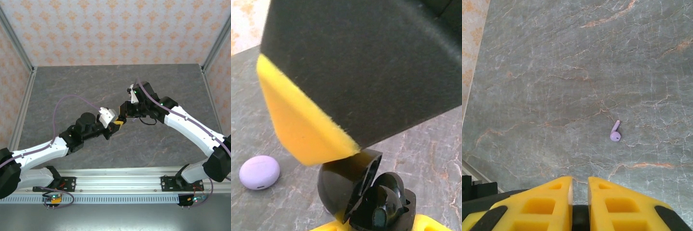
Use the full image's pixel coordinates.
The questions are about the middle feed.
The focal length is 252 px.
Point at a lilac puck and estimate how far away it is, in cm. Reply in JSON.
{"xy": [259, 172], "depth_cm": 31.5}
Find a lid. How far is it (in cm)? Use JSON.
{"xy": [344, 188], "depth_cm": 7.1}
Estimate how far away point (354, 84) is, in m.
0.056
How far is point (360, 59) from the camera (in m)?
0.054
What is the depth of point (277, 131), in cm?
8.1
